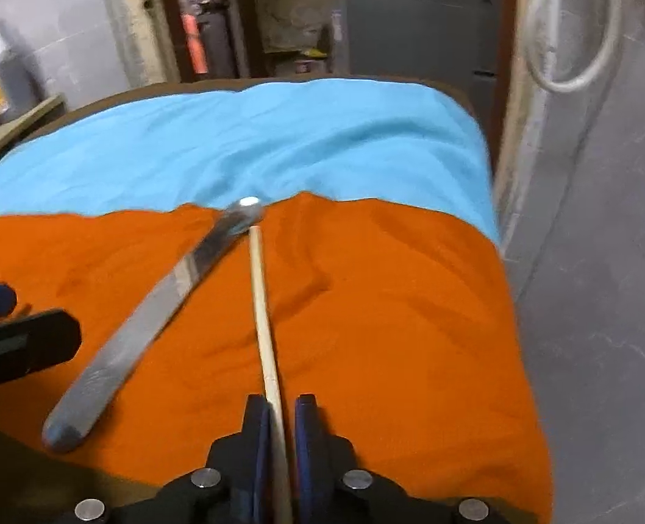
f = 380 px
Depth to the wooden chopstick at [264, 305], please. Approximately 15.3 cm
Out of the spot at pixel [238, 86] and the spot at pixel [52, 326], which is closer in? The spot at pixel [52, 326]
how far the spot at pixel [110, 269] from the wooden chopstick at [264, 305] Approximately 9.1 cm
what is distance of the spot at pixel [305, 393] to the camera Approximately 12.4 cm
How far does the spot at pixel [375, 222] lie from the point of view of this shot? Approximately 19.1 cm
